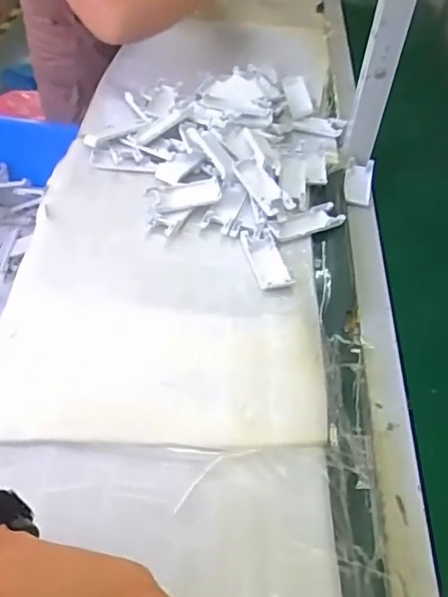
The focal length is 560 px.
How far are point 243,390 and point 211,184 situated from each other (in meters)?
0.331

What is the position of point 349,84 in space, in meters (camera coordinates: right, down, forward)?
(0.234, -0.400, 1.064)

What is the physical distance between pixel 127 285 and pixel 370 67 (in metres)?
0.471

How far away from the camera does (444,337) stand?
2.491ft

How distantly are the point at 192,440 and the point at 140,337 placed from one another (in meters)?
0.139

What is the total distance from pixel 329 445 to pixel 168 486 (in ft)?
0.523

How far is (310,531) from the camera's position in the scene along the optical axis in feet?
1.589

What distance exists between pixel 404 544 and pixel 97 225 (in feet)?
1.675

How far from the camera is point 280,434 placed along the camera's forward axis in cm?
54.4

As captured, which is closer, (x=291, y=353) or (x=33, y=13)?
(x=291, y=353)

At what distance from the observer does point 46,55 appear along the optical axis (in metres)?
1.141

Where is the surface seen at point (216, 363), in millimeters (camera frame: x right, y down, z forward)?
(-8, 69, 596)

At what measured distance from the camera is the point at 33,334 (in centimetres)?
60.3

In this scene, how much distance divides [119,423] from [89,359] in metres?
0.085

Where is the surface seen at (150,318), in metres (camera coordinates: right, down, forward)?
(-0.083, 0.023, 0.641)

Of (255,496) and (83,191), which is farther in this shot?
(83,191)

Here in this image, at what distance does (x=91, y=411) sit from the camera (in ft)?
1.810

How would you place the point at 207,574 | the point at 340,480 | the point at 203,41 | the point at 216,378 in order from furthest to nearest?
the point at 203,41
the point at 216,378
the point at 340,480
the point at 207,574

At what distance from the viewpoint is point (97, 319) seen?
633mm

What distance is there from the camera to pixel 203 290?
0.671 meters

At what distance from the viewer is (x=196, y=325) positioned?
0.638 metres

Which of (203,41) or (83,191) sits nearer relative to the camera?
(83,191)

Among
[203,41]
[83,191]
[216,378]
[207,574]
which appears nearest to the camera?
[207,574]
